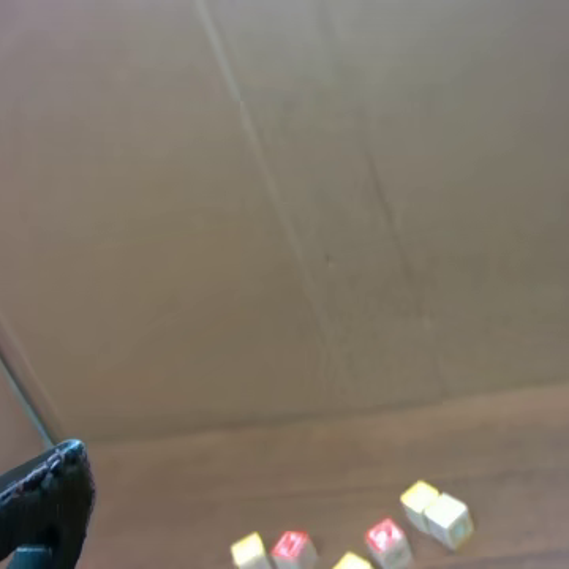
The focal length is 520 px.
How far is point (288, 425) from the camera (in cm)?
79.3
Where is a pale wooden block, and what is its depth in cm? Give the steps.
Pixel: (452, 527)
Opposite edges: (434, 536), (465, 505)
Apparent size = √((465 - 434)² + (536 - 505)²) = 44 px
Physical size ≈ 4.2 cm
Depth = focal length · physical size / apparent size = 520 · 4.2 / 44 = 49.6 cm
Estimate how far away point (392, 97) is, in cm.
59.3
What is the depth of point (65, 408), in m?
1.002
